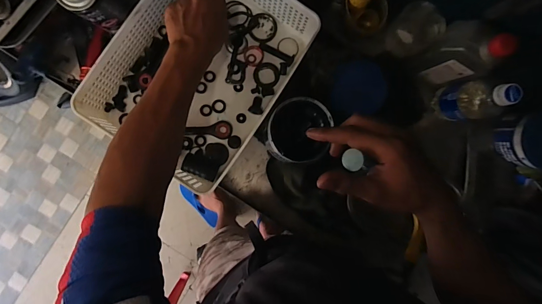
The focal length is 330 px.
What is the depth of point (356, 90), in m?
0.583
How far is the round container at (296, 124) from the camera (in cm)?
54.4
